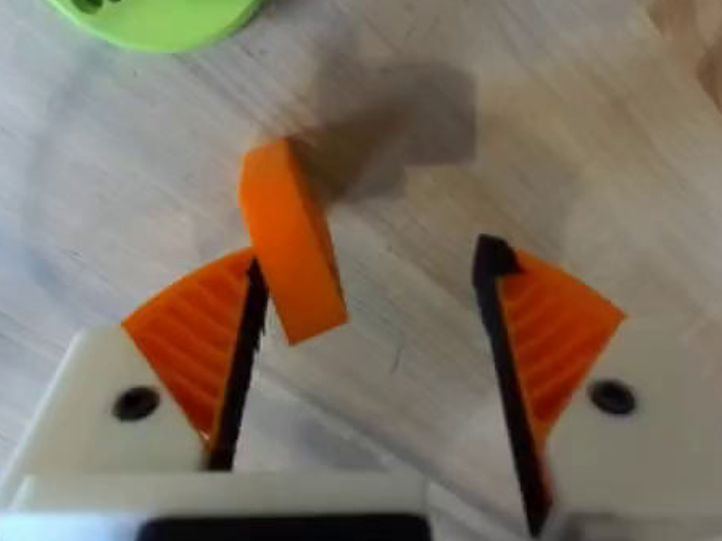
1. Which one is farther, camera-wise: the surface at (498, 221) or the surface at (447, 44)?
The surface at (498, 221)
2. how far behind the surface at (112, 8), depth-wise, is the surface at (432, 124)? In m, please. Roughly is fine.
Approximately 0.06 meters
3. distance camera the surface at (361, 351)
In m, please. Roughly is fine.
Approximately 0.30 meters
4. How far off is the surface at (361, 351) from the surface at (448, 227)? In m, please. Roughly is fine.
Approximately 0.08 meters
5. Can you tell how far the surface at (448, 227) is from the camera? In m, please. Roughly is fine.
Approximately 0.28 meters
6. Quick one: depth of the surface at (616, 198)? In m, please. Roughly is fine.
Approximately 0.29 meters
7. The surface at (447, 44) is how far from the surface at (498, 221)? In m, please. Roughly is fine.
Approximately 0.09 meters
